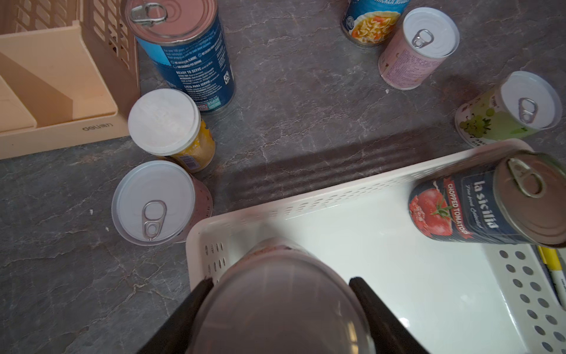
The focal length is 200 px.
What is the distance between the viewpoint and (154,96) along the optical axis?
19.7cm

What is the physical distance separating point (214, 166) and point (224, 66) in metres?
0.114

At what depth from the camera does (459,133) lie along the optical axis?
0.294m

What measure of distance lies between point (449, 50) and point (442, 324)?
0.312 metres

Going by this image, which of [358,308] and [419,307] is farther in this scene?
[419,307]

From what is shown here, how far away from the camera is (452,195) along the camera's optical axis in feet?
0.653

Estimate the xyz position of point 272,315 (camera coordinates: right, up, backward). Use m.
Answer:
(-0.003, -0.047, -0.071)

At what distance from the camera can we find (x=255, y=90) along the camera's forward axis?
29.2cm

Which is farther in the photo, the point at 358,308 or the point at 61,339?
the point at 61,339

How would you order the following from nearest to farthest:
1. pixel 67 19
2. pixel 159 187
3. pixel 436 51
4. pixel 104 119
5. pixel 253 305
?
pixel 253 305 → pixel 159 187 → pixel 104 119 → pixel 436 51 → pixel 67 19

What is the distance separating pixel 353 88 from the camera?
30.3cm

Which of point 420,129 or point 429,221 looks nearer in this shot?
point 429,221

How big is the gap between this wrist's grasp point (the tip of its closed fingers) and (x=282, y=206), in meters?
0.081

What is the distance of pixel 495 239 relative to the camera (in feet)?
0.573

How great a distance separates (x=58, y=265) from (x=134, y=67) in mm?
248

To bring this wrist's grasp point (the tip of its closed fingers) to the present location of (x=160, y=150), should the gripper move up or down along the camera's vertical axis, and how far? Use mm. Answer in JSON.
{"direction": "up", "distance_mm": 73}

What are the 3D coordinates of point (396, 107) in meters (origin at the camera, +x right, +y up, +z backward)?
(0.173, 0.096, -0.299)

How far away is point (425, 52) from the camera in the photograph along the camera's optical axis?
0.825 feet

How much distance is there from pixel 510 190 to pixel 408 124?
15.7 cm

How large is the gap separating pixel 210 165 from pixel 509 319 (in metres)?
0.400

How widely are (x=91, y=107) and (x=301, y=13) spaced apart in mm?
339

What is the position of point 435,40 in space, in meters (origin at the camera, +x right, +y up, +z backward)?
(0.200, 0.164, -0.256)

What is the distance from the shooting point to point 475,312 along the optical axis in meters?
0.233

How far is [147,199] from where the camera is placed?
0.188m

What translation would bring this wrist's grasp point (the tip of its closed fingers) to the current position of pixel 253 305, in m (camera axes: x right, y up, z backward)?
(-0.010, 0.007, 0.024)

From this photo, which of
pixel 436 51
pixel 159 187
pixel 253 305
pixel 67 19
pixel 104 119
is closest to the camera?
pixel 253 305

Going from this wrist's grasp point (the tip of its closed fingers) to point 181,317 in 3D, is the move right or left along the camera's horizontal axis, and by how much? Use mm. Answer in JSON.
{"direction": "left", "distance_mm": 35}
